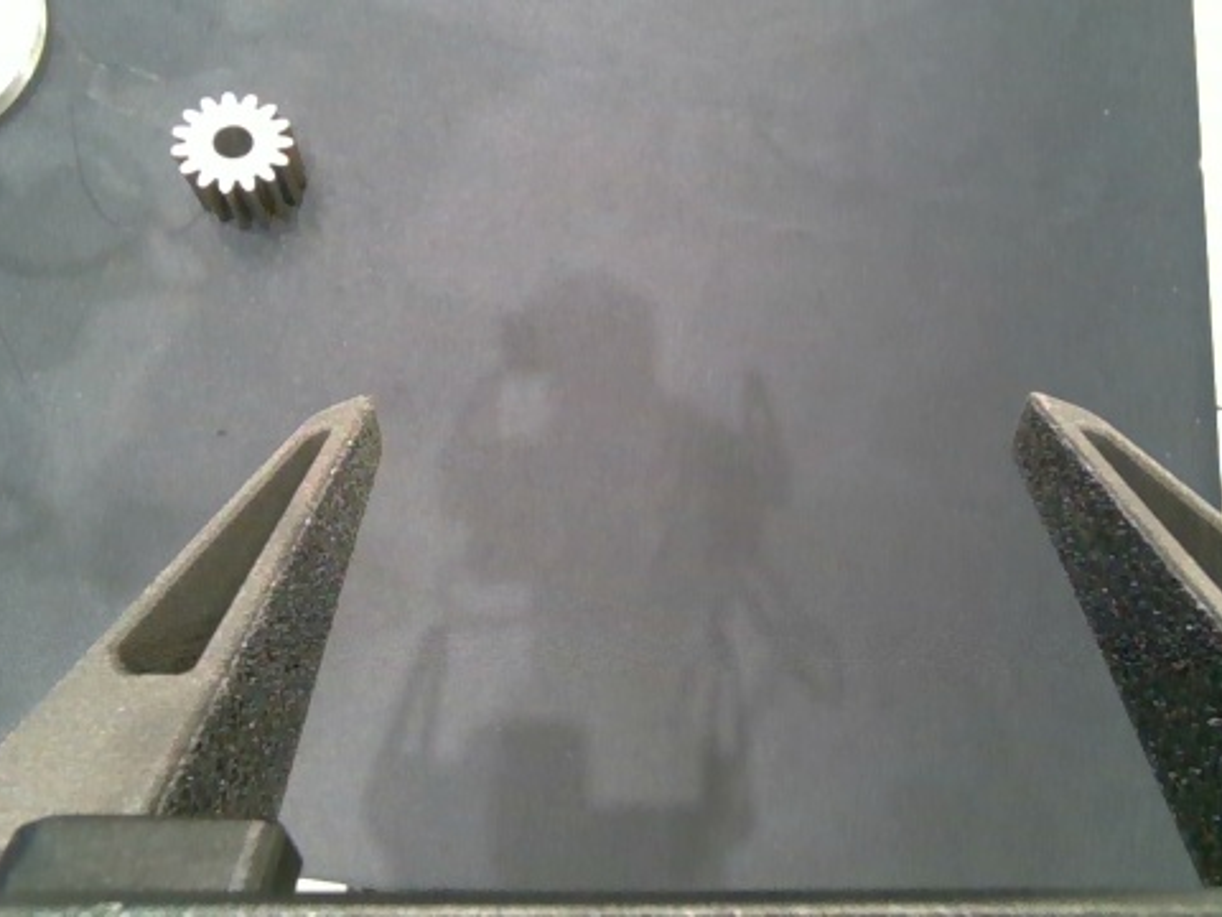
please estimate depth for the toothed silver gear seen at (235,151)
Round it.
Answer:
~12 in
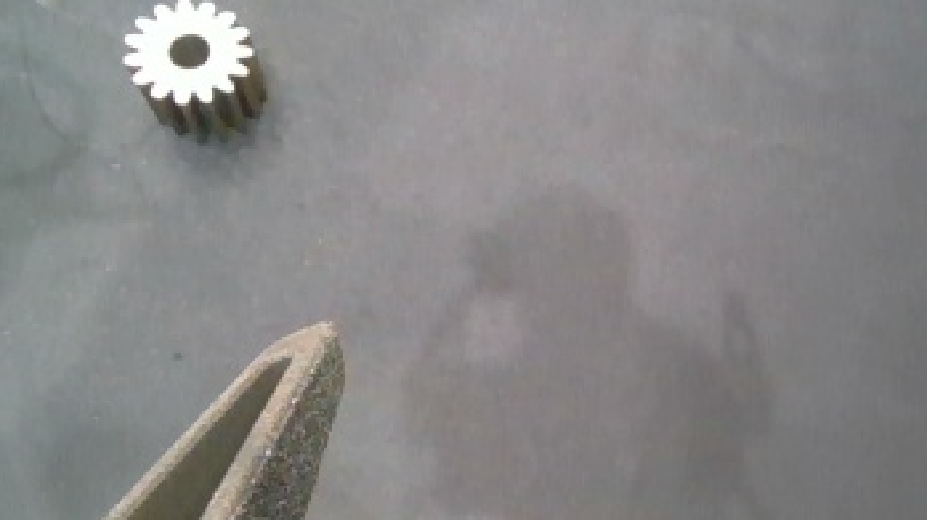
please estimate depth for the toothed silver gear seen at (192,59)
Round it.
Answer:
~12 in
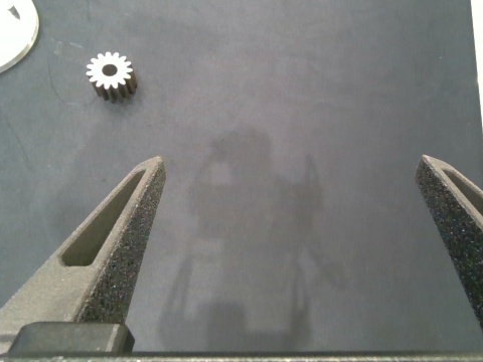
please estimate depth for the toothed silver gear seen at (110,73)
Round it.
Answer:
~13 in
